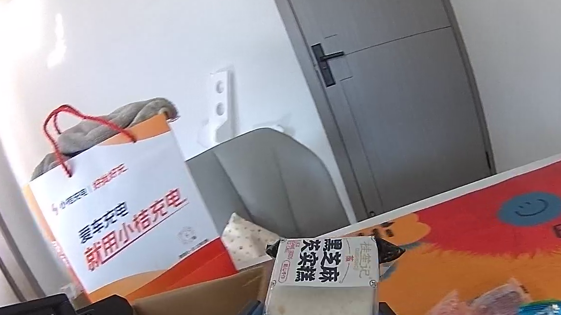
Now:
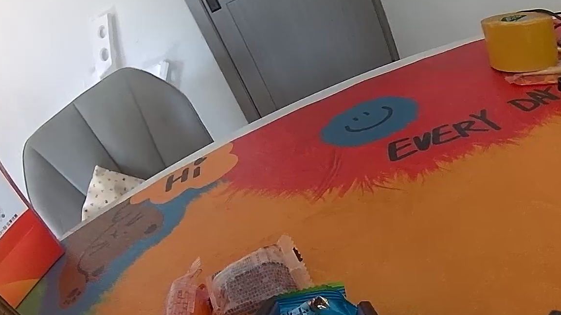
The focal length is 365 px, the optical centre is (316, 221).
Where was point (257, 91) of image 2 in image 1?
[362, 173]
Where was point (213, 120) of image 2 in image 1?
hidden
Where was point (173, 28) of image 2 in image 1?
[288, 97]
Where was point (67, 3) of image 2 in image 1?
[187, 52]
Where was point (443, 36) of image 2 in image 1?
[537, 133]
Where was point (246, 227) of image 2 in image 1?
[465, 275]
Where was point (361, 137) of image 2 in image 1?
[530, 220]
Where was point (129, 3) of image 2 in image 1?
[248, 65]
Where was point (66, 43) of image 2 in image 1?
[181, 90]
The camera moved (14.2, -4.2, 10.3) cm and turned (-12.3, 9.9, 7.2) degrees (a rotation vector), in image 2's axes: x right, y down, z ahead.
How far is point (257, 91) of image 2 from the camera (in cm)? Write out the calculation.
In image 1: (362, 173)
Lens distortion: too large to triangulate
Depth by eye ≈ 173.3 cm
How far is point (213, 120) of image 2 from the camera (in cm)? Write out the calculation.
In image 1: hidden, so can't triangulate
Depth by eye ≈ 176.8 cm
